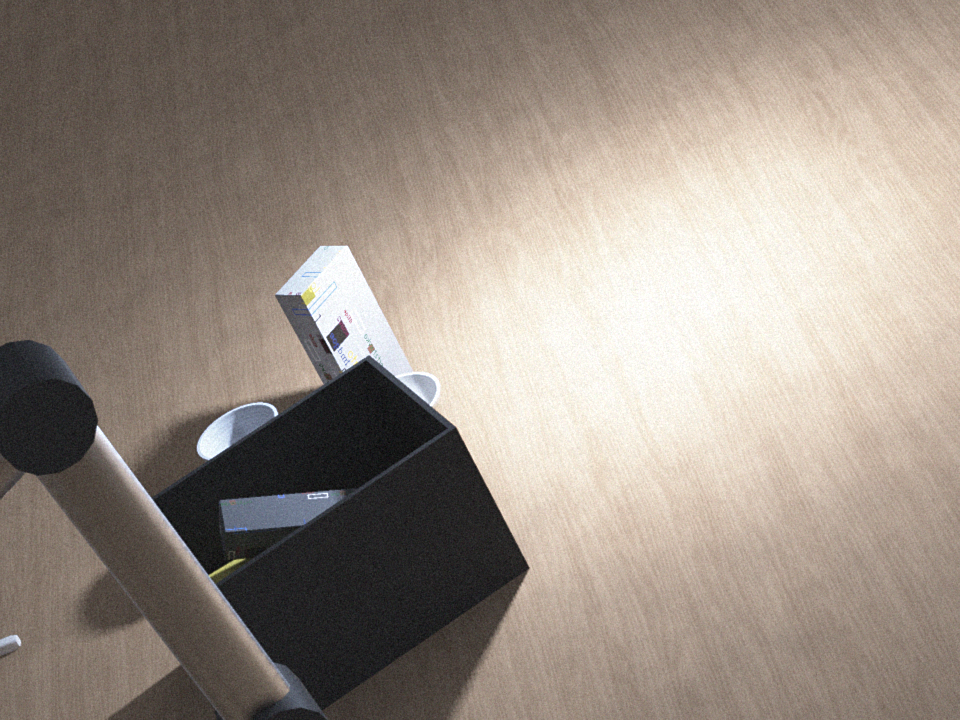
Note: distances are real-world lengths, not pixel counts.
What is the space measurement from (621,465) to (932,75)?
651 mm

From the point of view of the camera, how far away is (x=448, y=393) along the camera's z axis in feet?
8.886

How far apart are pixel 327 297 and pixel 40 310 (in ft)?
2.376

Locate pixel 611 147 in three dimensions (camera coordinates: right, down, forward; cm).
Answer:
(15.1, -24.5, 300.2)

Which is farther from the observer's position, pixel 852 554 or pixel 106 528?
pixel 852 554

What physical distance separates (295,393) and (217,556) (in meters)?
0.395

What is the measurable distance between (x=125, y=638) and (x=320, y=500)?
300 mm

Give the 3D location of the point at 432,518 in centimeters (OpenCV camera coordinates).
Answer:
(-4.3, 14.2, 233.6)

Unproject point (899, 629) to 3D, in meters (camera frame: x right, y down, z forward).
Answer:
(0.341, 0.219, 2.119)

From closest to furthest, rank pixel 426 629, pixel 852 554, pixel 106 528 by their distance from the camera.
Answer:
pixel 106 528, pixel 852 554, pixel 426 629

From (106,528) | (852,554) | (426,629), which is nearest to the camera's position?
(106,528)

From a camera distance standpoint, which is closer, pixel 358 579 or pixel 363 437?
pixel 358 579

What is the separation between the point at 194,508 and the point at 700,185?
723mm

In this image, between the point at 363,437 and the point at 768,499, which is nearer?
the point at 768,499

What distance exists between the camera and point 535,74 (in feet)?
10.635

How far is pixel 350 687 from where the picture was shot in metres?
2.357

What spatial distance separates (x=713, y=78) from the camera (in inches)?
119.55

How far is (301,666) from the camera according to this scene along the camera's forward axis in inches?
91.63

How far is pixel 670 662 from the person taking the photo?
7.234ft

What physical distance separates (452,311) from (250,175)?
59.6 centimetres

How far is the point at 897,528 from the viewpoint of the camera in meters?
2.225

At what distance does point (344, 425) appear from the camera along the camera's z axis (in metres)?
2.491

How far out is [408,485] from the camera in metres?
2.314
